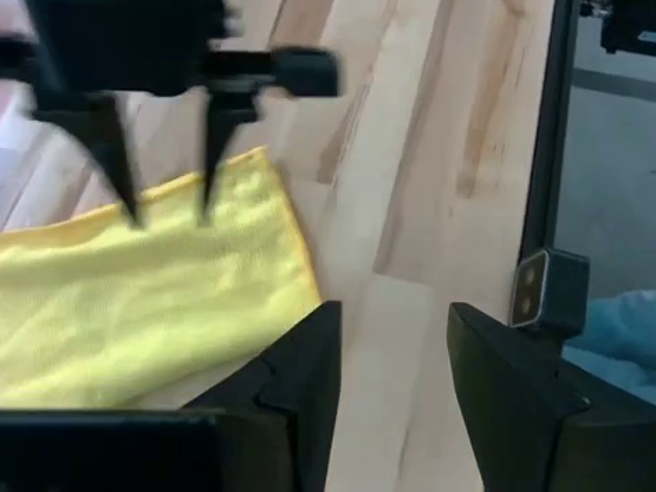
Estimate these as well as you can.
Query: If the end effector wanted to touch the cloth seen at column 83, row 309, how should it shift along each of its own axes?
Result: Left 0.199 m, down 0.088 m, forward 0.170 m.
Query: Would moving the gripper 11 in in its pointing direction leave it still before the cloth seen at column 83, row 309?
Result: No.
